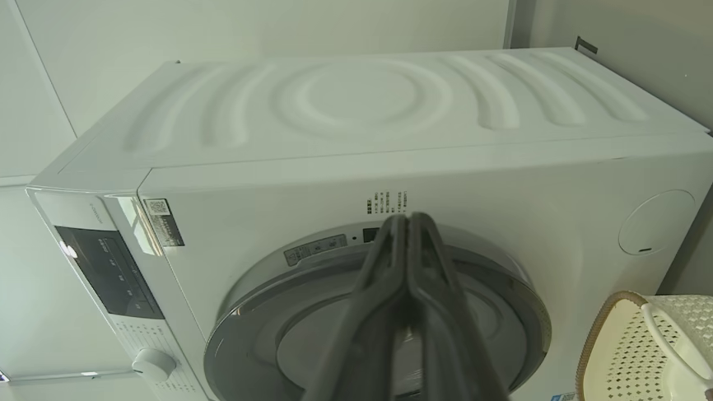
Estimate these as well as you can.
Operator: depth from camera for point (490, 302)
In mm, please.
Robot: 485 mm
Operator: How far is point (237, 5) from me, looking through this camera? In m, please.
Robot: 0.914 m
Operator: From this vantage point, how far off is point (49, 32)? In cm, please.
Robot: 94.1 cm
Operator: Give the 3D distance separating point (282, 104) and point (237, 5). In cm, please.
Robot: 49.0 cm
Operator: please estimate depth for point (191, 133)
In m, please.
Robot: 0.511 m
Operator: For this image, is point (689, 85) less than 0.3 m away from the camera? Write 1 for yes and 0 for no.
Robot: 0
